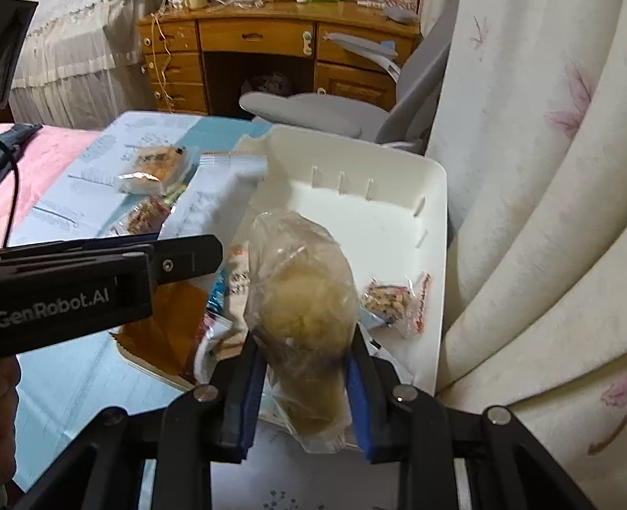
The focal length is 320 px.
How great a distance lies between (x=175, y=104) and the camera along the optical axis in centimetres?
129.5

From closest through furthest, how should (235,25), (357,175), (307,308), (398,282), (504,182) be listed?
(307,308) < (504,182) < (398,282) < (357,175) < (235,25)

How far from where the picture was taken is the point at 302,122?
52.9cm

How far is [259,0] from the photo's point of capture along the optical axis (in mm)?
945

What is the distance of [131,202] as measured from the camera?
416 mm

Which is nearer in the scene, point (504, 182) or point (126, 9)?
point (504, 182)

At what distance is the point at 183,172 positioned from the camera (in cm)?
40.8

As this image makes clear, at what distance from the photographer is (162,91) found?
1.241 meters

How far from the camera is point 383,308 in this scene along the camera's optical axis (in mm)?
305

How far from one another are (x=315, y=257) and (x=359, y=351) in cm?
3.5

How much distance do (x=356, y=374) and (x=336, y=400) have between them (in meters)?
0.030

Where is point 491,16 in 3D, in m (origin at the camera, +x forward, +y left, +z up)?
(0.247, -0.210, 0.273)

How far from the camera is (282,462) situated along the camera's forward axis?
24.7cm

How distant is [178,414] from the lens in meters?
0.067

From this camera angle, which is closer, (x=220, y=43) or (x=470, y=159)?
(x=470, y=159)

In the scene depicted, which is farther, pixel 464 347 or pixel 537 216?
pixel 464 347

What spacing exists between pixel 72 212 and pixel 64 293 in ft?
1.540

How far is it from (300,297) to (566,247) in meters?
0.139

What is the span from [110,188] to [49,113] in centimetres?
170.0

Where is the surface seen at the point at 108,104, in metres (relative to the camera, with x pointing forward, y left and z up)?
(1.245, 1.040, 0.763)

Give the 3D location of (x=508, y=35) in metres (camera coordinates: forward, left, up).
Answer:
(0.233, -0.213, 0.233)

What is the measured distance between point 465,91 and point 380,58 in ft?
2.094

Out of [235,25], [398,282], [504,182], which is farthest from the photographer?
[235,25]
